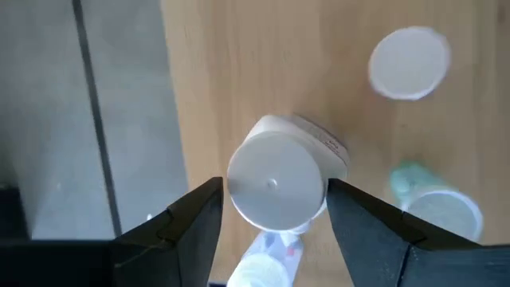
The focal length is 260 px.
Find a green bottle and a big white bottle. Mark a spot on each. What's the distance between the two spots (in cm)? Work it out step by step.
Green bottle: pixel (435, 203), depth ≈ 10.0 cm
Big white bottle: pixel (279, 179), depth ≈ 10.0 cm
Gap in the image plane ≈ 6.2 cm
Depth gap = 10.0 − 10.0 = 0.0 cm
Straight-line distance = √(gap in the image plane² + depth gap²) = √(6.2² + 0.0²) = 6.2 cm
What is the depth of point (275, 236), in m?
0.17
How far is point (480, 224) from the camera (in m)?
0.10
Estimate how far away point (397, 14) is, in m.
0.14
